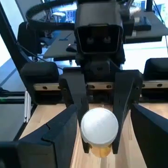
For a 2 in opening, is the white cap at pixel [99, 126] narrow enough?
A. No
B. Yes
B. Yes
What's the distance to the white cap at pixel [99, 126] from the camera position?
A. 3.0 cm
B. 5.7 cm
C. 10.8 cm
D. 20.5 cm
C. 10.8 cm
